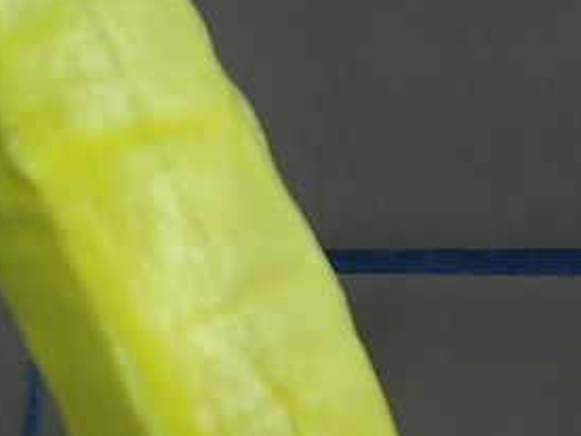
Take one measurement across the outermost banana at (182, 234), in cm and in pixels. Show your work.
True span ~ 4.2 cm
Opposite edges: (13, 311), (284, 189)
Apparent span = sqrt((284 - 13)**2 + (311 - 189)**2) = 297 px
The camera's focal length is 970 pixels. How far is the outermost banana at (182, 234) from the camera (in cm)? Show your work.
Depth = focal length * true span / apparent span = 970 * 4.2 / 297 = 13.7 cm
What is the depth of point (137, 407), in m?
0.126
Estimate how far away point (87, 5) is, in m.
0.135
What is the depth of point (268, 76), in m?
0.441
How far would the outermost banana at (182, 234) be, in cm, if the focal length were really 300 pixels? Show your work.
Depth = focal length * true span / apparent span = 300 * 4.2 / 297 = 4.2 cm
